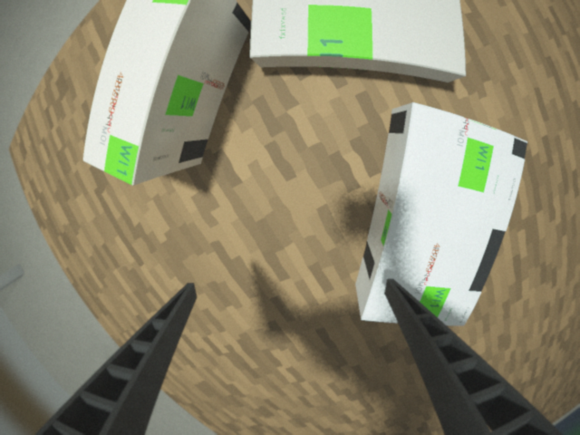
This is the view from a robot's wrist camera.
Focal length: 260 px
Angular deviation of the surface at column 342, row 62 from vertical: 0 degrees
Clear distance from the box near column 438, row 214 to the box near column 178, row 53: 10cm
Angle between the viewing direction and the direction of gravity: 20 degrees
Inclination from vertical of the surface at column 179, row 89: 0 degrees
